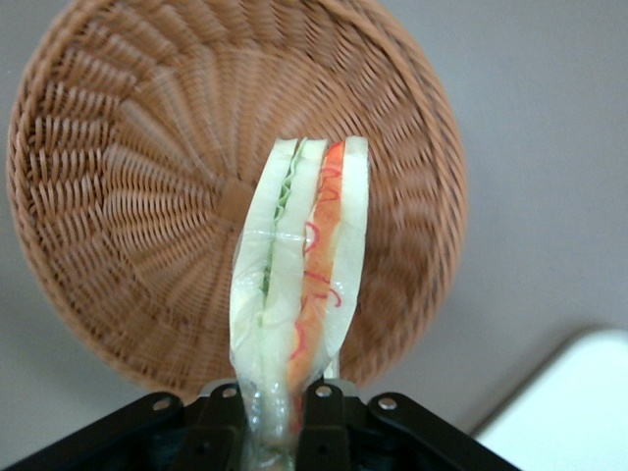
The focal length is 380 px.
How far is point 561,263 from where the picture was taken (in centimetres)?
27.8

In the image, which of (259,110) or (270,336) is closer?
(270,336)

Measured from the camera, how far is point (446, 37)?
251 mm

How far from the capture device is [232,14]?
23.1 cm

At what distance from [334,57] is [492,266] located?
0.185 meters

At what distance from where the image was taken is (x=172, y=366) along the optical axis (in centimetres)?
28.3

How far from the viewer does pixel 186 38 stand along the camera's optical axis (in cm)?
24.8

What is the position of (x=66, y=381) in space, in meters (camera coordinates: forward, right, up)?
(0.343, -0.227, -0.128)

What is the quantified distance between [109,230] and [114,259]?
0.076 feet

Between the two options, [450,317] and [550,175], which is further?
[450,317]

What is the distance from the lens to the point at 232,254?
286 millimetres

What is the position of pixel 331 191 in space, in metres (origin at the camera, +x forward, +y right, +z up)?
(0.169, 0.006, 0.022)

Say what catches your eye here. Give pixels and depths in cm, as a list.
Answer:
- tray (564, 413): 30.3 cm
- sandwich (301, 266): 14.8 cm
- basket (129, 187): 28.3 cm

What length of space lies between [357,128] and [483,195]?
10.3cm

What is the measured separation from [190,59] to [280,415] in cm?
23.6

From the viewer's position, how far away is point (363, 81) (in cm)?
23.5

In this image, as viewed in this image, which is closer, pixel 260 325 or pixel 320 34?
pixel 260 325

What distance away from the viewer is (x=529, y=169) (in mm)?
265
